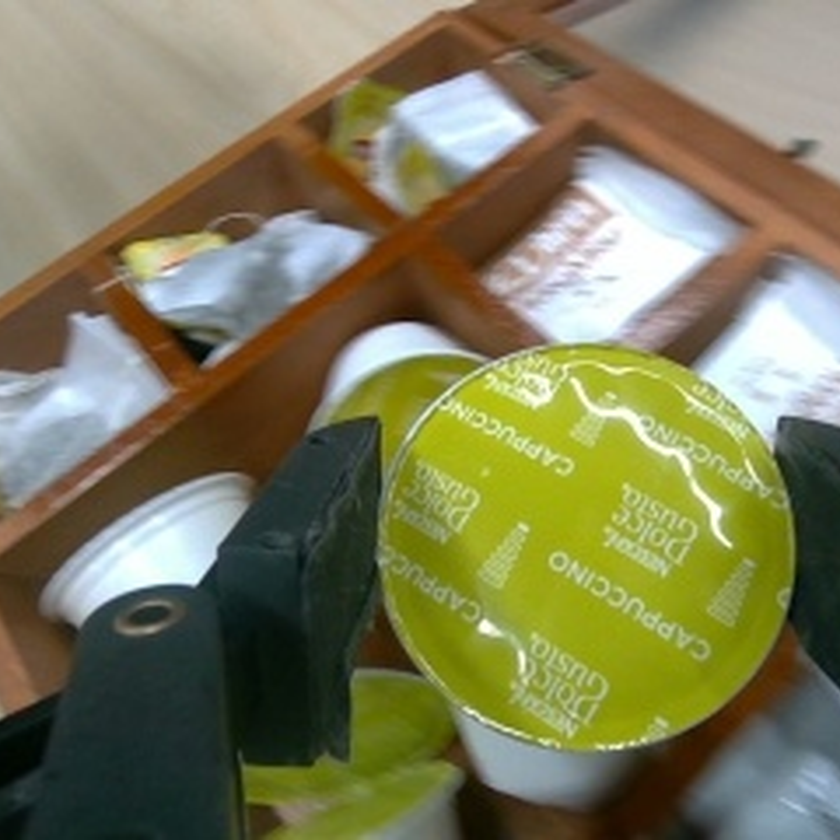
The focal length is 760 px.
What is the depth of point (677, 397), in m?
0.091
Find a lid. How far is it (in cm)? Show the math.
Location: (586, 540)
Opposite edges: (586, 348), (586, 747)
Span in pixels = 747 − 348 = 399 px
True span ≈ 4.6 cm
Depth = focal length × true span / span in pixels = 760 × 4.6 / 399 = 8.8 cm
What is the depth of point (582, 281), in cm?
19.5
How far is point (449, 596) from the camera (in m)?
0.090
